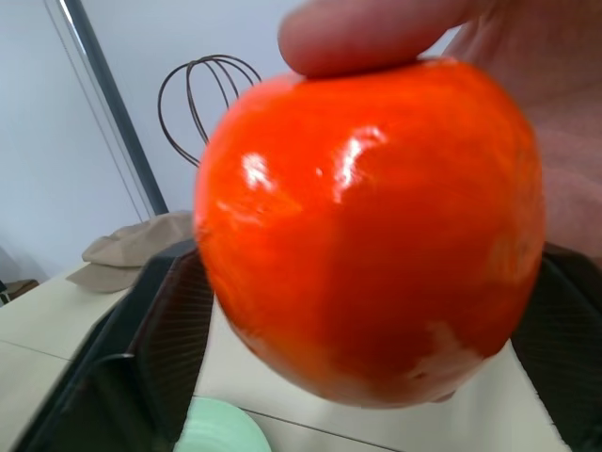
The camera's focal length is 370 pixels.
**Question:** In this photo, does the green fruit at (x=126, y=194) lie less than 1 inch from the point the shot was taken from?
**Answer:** Green fruit not found.

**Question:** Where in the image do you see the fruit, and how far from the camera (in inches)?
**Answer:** (x=372, y=226), 2.1 inches

